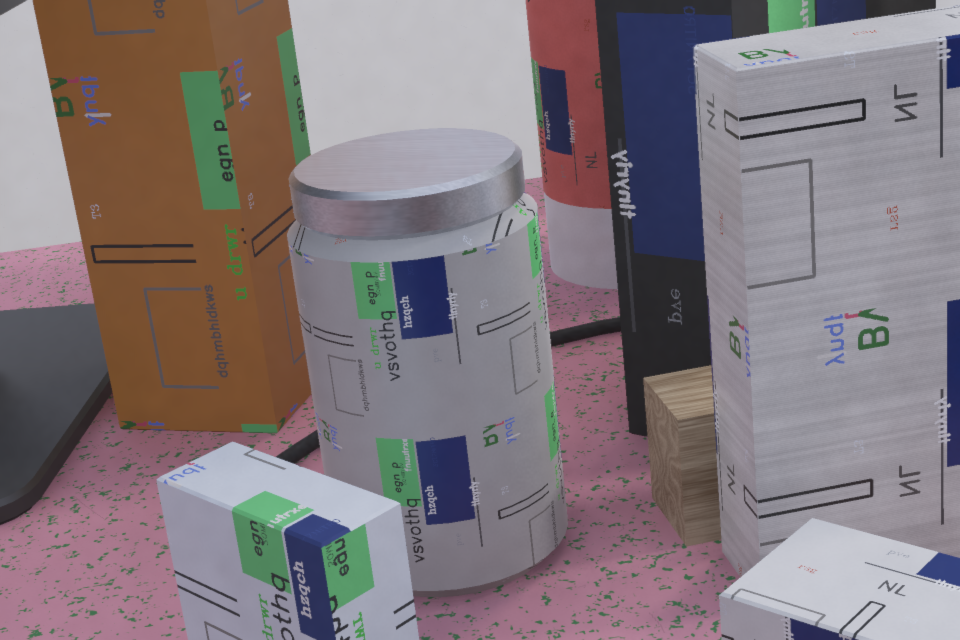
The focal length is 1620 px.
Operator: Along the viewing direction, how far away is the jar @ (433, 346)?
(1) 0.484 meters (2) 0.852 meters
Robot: 1
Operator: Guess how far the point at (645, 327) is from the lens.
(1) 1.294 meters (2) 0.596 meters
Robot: 2
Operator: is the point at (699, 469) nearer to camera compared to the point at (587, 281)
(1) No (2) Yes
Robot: 2
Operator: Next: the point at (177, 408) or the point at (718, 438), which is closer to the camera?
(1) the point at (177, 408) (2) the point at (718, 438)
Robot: 2
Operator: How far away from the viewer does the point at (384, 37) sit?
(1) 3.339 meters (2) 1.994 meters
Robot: 1
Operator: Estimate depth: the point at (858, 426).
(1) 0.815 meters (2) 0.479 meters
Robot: 2
